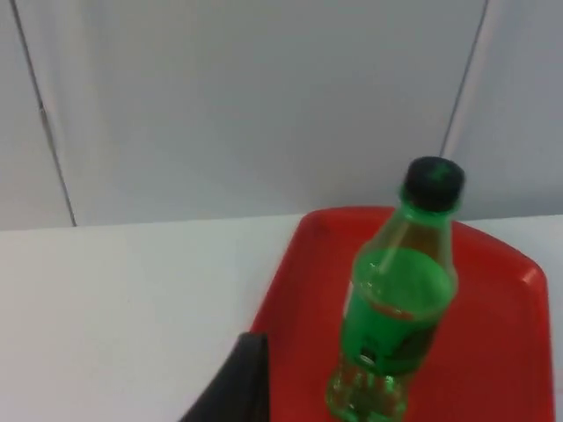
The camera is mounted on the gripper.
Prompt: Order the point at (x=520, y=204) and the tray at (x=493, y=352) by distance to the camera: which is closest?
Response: the tray at (x=493, y=352)

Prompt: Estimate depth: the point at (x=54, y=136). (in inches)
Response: 19.5 inches

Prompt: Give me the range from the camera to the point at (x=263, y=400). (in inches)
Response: 3.8 inches

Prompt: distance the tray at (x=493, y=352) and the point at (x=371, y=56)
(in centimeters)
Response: 28.6 centimeters

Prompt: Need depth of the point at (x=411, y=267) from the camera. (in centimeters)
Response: 30.6 centimeters

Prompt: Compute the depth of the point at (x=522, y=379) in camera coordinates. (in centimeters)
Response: 46.4 centimeters

